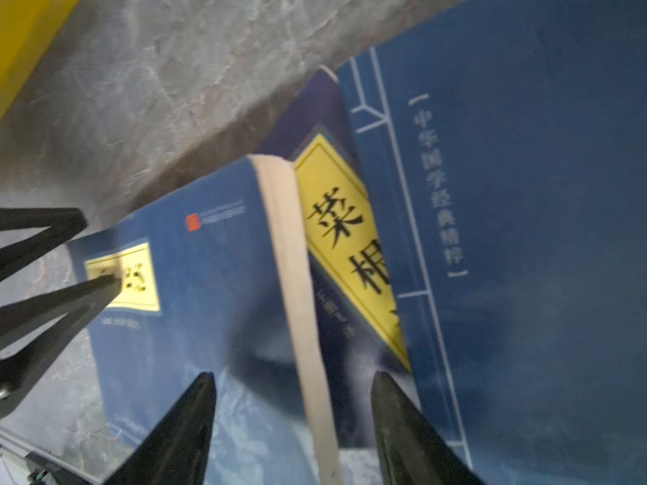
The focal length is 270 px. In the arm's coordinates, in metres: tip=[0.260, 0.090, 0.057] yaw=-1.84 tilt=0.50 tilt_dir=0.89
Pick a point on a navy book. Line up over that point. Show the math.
Navy book: pixel (512, 109)
Going straight down, the gripper lands at: (297, 374)
Error right in the picture ≈ 0.051 m
Error up in the picture ≈ 0.083 m
Picture right, in the arm's axes = (cos(yaw), sin(yaw)) = (cos(-1.84), sin(-1.84)) = (-0.266, -0.964)
Picture up, in the arm's axes = (-sin(yaw), cos(yaw)) = (0.964, -0.266)
Move = error right × picture right + error up × picture up = 0.051 × (-0.266, -0.964) + 0.083 × (0.964, -0.266) = (0.066, -0.071) m
New position = tip + move = (0.260, 0.090) + (0.066, -0.071) = (0.326, 0.019) m
Distance to move = √(0.066² + (-0.071)²) = 0.097 m
Lined up to begin with (within 0.02 m)? 0.097 ≥ 0.02, so no
